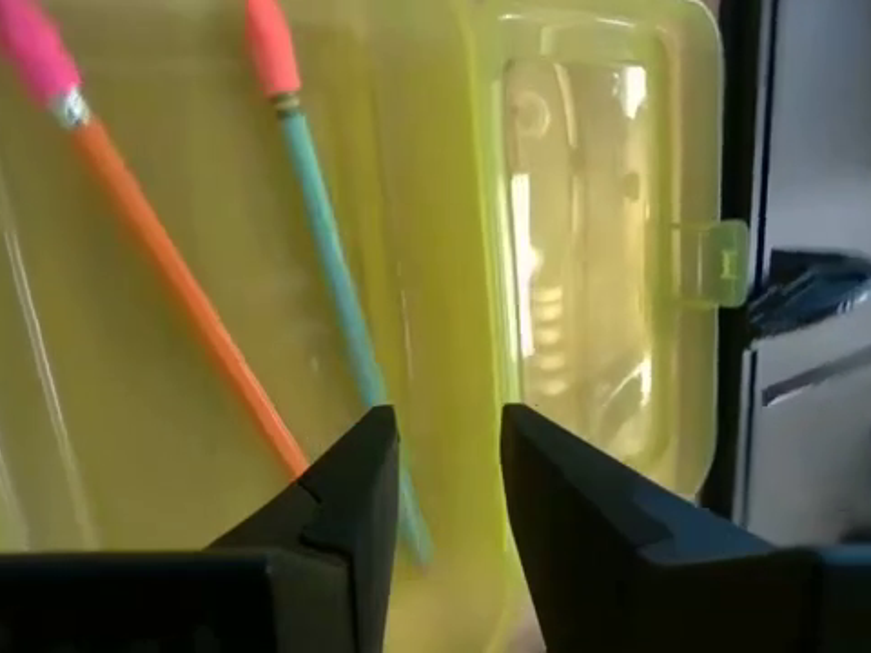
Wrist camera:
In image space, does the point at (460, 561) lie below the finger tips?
Yes.
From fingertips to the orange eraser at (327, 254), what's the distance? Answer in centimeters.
It measures 8.9 cm.
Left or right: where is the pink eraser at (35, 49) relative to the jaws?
Left, as far as I can tell.
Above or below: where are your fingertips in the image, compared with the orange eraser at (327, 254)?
The fingertips appear below the orange eraser at (327, 254) in the image.
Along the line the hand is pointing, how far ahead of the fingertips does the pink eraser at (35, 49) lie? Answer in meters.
Roughly 0.040 m.
